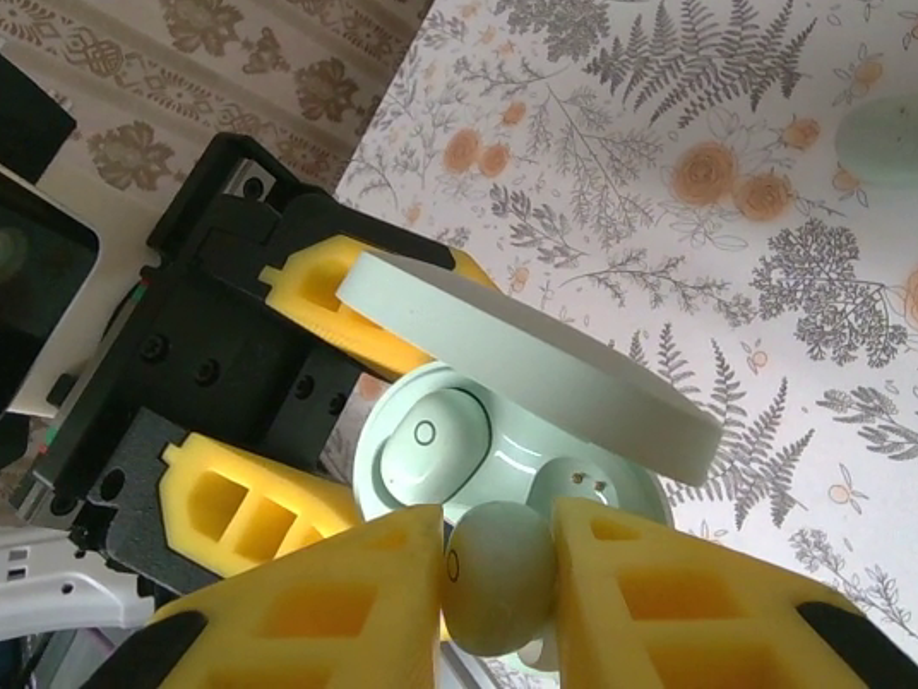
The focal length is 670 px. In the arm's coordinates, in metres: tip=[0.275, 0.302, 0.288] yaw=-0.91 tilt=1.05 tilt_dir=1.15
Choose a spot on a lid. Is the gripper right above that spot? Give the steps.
Lid: pixel (519, 355)
Where the gripper would land: (498, 532)
Gap right in the picture ≈ 0.019 m
Gap up in the picture ≈ 0.017 m
Picture right, in the arm's axes = (cos(yaw), sin(yaw)) = (cos(-0.91), sin(-0.91)) = (0.614, -0.790)
Picture up, in the arm's axes = (-sin(yaw), cos(yaw)) = (0.790, 0.614)
Move = gap right × picture right + gap up × picture up = 0.019 × (0.614, -0.790) + 0.017 × (0.790, 0.614) = (0.025, -0.005) m
Goal = tip + move = (0.275, 0.302) + (0.025, -0.005) = (0.300, 0.297) m
Distance to move = √(0.025² + (-0.005)²) = 0.025 m
Lined up (within 0.02 m)? 0.025 ≥ 0.02, so no
